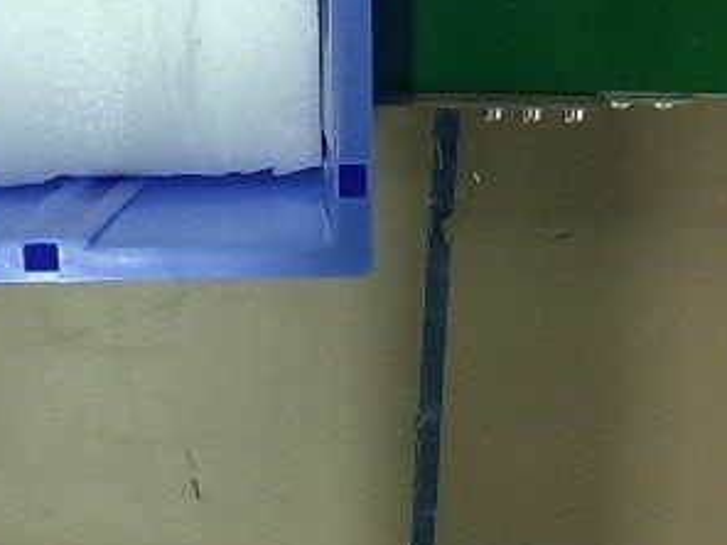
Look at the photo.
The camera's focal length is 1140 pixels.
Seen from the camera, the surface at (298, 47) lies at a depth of 0.433 m.
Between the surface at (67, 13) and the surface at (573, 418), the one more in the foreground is the surface at (67, 13).
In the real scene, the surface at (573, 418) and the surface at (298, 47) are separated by 0.203 m, point to point.
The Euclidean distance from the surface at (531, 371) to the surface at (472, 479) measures 0.055 m.
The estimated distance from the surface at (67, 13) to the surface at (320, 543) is 0.256 m.
